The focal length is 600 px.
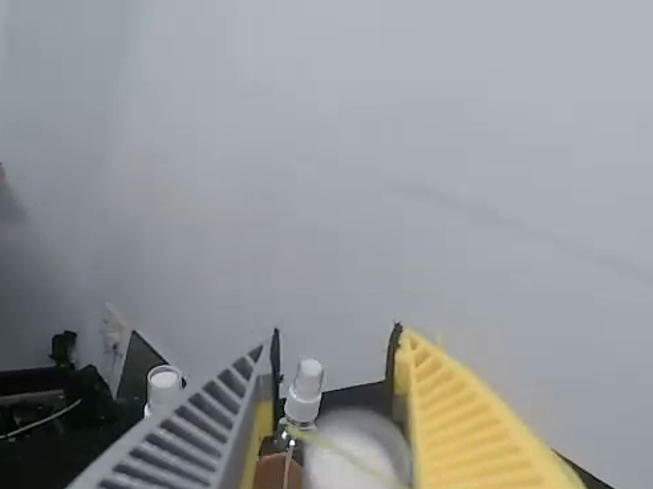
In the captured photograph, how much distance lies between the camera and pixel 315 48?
0.88m

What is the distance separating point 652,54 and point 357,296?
471 mm

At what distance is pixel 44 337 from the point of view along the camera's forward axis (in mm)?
1458

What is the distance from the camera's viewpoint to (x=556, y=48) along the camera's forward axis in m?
0.66

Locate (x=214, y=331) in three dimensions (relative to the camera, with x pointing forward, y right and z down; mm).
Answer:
(1083, -200, 156)

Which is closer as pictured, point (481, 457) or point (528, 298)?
point (481, 457)

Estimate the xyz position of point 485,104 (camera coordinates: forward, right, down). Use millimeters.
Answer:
(715, 189, -168)

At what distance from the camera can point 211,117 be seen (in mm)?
1039

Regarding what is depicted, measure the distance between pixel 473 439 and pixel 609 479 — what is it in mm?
654

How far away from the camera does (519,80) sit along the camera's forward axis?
0.69m

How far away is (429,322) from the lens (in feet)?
2.58

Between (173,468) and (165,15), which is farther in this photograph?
(165,15)

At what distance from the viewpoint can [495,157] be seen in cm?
71.2

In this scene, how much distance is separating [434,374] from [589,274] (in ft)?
1.96

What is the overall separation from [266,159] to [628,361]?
0.59m

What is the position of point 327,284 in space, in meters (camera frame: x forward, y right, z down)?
(0.905, 0.001, 0.060)

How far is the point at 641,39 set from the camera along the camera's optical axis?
0.60 metres

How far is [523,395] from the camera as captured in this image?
70.3cm

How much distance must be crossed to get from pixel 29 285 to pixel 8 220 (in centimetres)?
15.8

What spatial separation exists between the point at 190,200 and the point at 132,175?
172 millimetres

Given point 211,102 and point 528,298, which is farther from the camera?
point 211,102

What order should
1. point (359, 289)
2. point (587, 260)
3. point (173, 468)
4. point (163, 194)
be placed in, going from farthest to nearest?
point (163, 194), point (359, 289), point (587, 260), point (173, 468)

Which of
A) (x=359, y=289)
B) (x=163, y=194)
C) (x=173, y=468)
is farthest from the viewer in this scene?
(x=163, y=194)
